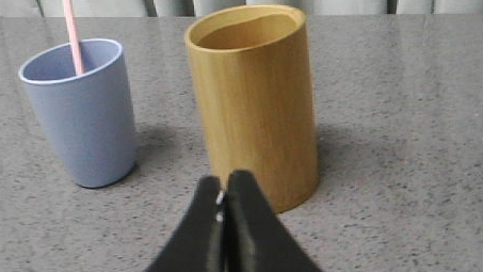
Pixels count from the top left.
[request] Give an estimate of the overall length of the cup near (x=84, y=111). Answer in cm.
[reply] 12.0 cm.
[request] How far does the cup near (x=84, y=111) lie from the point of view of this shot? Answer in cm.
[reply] 38.2 cm.
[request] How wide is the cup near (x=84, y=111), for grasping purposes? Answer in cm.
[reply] 6.9 cm.
